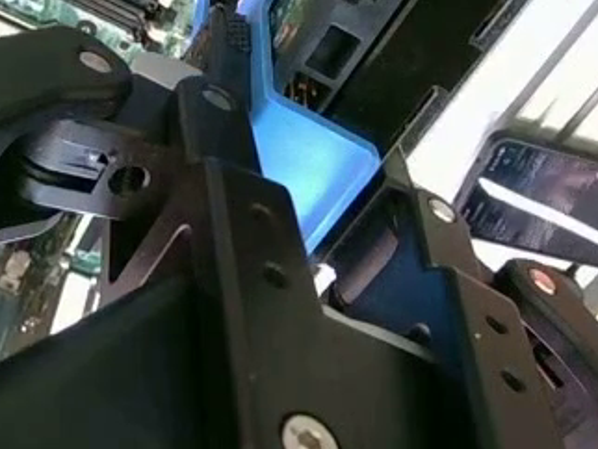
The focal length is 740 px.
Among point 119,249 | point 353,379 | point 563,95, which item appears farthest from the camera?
point 563,95

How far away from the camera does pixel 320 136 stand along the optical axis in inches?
4.96

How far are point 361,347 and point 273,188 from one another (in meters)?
0.02

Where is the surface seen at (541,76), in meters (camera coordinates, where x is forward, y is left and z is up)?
(0.451, -0.147, 0.090)

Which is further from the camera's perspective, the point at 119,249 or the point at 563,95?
the point at 563,95

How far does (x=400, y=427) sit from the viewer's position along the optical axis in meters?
0.08

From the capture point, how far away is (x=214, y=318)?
0.249ft

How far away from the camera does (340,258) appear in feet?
0.43

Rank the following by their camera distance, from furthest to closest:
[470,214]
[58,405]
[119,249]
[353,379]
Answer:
1. [470,214]
2. [119,249]
3. [353,379]
4. [58,405]

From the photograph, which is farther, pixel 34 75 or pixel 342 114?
pixel 342 114

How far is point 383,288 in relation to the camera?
0.12 meters

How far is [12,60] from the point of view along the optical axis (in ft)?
0.31

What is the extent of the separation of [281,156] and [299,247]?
1.62 inches

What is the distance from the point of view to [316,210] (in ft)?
0.44

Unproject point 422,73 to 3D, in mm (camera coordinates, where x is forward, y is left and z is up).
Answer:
(135, -23, 28)

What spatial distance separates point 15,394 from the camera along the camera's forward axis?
0.207 ft

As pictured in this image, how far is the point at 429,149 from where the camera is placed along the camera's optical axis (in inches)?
18.76

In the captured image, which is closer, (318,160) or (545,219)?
(318,160)

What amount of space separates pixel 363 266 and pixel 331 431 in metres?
0.06

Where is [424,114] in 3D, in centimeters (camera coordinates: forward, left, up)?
(13.9, -2.3, 2.1)

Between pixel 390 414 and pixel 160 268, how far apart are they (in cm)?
3.3
